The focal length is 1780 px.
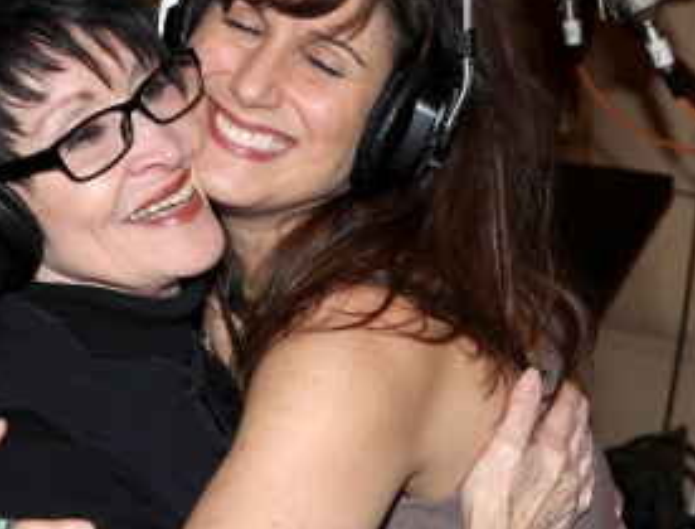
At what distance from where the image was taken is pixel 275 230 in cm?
185

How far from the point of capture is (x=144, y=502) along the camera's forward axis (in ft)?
4.50

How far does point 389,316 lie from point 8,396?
1.05ft

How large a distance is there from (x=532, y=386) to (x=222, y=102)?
1.43 ft

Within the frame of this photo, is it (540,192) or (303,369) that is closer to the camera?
(303,369)

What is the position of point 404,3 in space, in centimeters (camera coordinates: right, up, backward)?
(6, 26, -181)

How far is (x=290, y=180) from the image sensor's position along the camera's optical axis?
70.3 inches

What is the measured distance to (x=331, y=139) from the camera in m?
1.80

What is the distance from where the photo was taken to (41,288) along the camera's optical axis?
154 cm

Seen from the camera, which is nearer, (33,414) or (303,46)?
(33,414)

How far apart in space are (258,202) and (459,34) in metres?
0.26

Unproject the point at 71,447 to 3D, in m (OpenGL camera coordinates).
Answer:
(-0.21, -0.14, -1.36)

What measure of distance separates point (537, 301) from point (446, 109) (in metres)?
0.21

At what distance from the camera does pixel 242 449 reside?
52.3 inches

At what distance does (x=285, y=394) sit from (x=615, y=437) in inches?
95.9

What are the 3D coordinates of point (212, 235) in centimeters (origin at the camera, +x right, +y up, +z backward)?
(-12, 3, -160)

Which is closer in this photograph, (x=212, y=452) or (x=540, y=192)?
(x=212, y=452)

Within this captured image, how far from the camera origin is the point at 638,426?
3.66m

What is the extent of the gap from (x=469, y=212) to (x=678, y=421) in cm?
198

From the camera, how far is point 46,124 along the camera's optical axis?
1.50 metres

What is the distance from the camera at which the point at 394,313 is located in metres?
1.51
